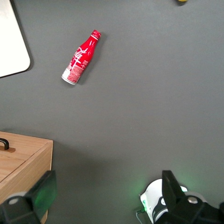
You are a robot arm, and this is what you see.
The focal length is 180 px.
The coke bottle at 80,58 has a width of 2.1 inches.
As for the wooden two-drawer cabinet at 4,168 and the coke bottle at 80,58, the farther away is the coke bottle.
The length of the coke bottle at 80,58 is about 7.4 inches.
